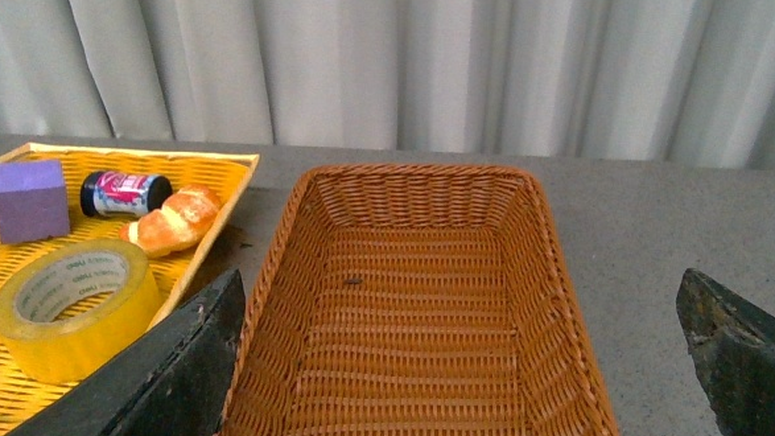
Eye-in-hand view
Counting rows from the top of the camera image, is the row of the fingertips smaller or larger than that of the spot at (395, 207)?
larger
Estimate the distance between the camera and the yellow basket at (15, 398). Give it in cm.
38.4 centimetres
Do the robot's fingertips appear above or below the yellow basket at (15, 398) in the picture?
above
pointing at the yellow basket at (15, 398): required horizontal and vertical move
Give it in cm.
29.7 centimetres to the left, 27.2 centimetres down
